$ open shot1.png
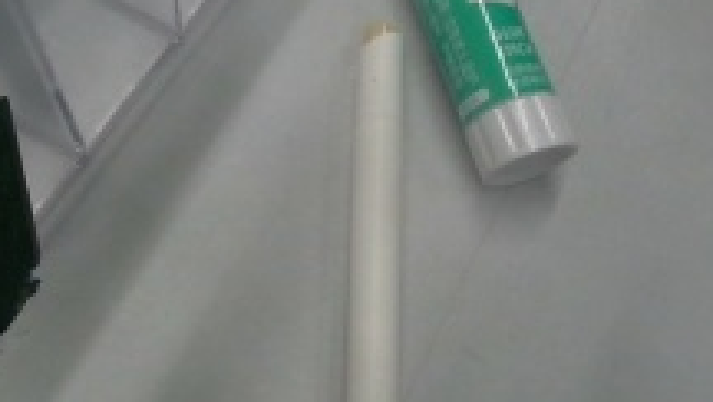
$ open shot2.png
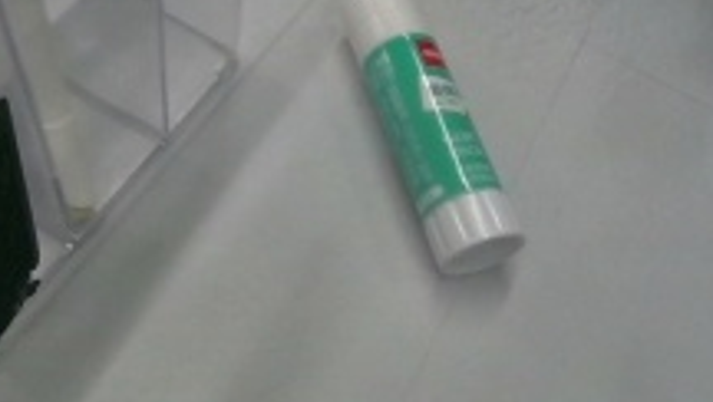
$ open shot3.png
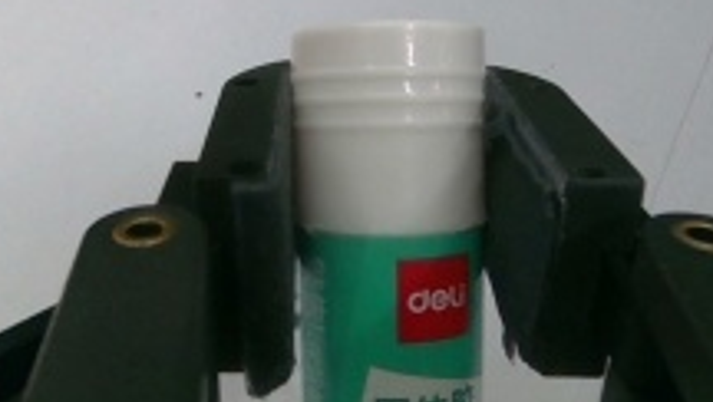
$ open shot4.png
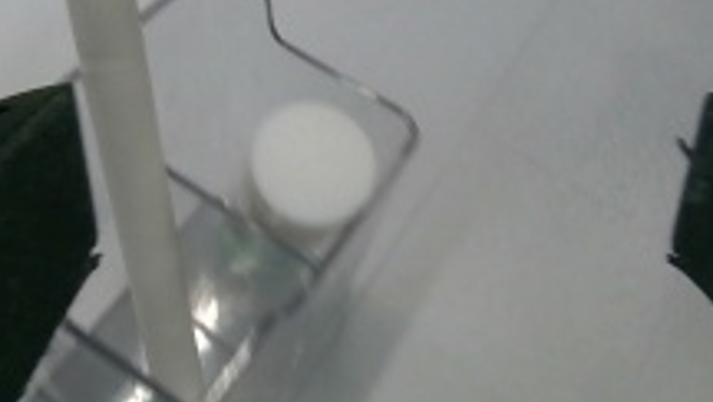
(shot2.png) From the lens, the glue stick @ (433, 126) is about 8in away.
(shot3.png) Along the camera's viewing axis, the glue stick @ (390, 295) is 4in out.
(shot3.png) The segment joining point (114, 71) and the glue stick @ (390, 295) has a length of 9in.
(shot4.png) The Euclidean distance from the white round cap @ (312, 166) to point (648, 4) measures 10in.
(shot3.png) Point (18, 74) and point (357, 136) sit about 9in from each other.
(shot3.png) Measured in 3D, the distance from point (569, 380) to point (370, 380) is 6in.
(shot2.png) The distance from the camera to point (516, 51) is 10in.
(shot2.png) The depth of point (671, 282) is 9in.
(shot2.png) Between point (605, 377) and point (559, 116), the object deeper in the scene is point (559, 116).
